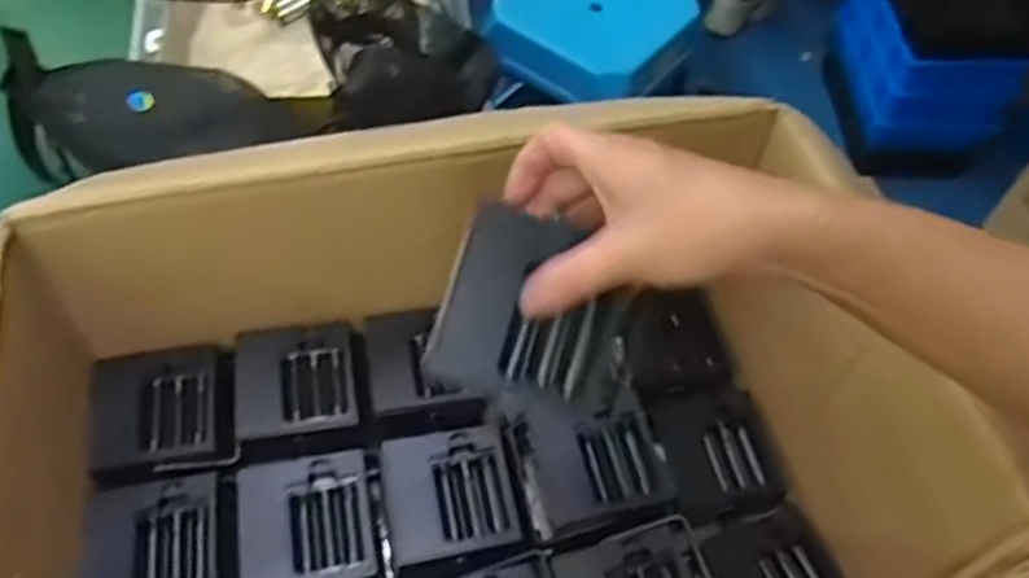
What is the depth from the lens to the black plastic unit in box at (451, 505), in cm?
56.1
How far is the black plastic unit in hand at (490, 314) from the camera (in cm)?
39.8
